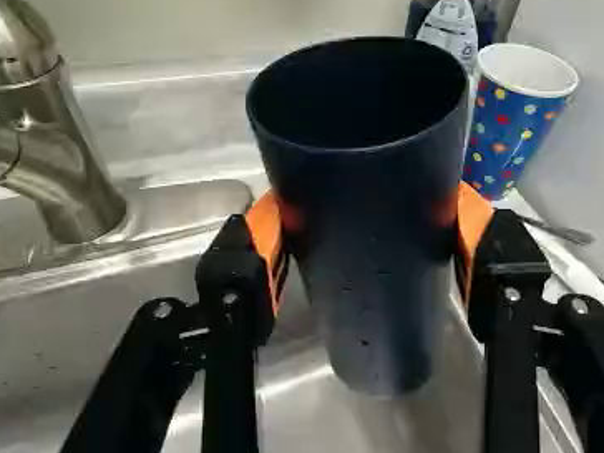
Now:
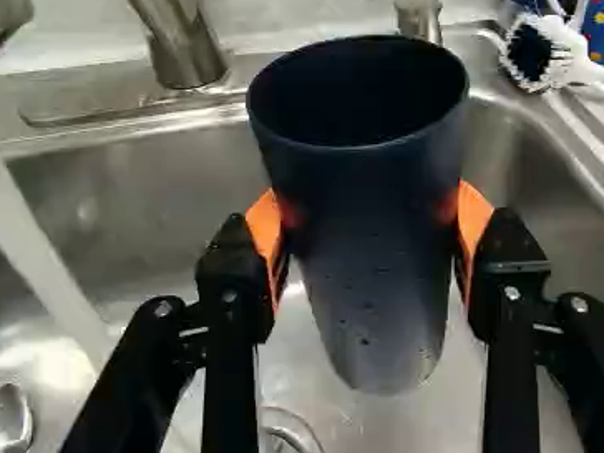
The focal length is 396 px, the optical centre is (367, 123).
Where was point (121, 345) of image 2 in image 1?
on the gripper
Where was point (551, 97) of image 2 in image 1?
hidden
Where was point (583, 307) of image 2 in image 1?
on the gripper
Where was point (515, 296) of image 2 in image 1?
on the gripper
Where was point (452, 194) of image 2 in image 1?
on the gripper
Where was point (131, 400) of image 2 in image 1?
on the gripper
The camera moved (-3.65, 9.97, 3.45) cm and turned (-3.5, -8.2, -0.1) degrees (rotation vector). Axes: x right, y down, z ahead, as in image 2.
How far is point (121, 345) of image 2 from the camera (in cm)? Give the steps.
Same point in image 1: it moves with the camera, so can't triangulate
Estimated depth ≈ 10.8 cm
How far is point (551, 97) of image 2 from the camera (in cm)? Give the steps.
Same point in image 1: hidden, so can't triangulate
Estimated depth ≈ 33.8 cm
